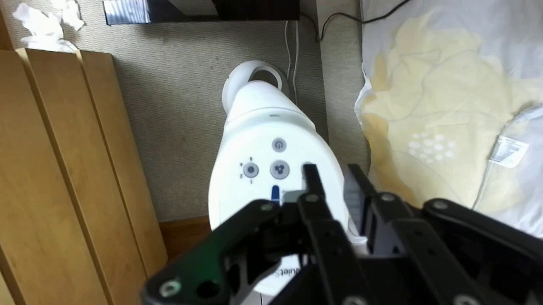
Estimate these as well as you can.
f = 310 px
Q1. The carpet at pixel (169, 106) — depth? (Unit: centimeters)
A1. 114.7 centimeters

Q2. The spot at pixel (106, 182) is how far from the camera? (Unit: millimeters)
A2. 865 millimeters

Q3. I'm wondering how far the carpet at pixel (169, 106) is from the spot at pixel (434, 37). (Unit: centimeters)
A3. 90.2 centimeters

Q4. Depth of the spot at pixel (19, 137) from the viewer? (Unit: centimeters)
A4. 57.7 centimeters

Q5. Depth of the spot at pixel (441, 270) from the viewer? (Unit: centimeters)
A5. 7.9 centimeters

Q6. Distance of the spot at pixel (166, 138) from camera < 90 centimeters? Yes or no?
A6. no

